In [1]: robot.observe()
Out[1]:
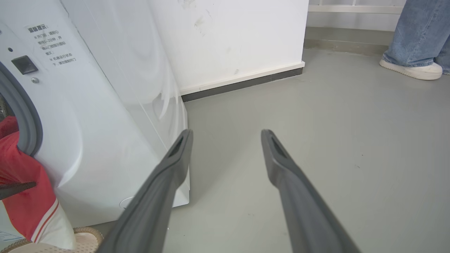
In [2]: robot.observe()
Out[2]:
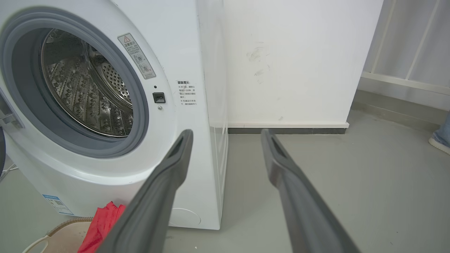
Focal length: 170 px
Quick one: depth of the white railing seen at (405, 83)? About 109 centimetres.
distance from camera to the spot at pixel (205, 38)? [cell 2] About 31 centimetres.
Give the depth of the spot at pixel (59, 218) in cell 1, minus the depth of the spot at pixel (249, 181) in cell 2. -41 centimetres.
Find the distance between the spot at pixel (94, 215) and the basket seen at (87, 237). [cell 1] About 8 centimetres.
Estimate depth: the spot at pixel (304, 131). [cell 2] About 101 centimetres.
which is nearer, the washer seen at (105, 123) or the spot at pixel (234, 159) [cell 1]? The washer seen at (105, 123).
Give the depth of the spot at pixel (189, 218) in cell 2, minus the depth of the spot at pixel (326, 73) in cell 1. -43 centimetres.
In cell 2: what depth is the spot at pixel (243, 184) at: About 74 centimetres.
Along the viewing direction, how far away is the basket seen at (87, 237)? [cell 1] About 39 centimetres.
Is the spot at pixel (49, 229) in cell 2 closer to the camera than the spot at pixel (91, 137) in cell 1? Nope.
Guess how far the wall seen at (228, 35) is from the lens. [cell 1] About 78 centimetres.
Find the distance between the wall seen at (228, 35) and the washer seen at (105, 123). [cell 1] About 67 centimetres.
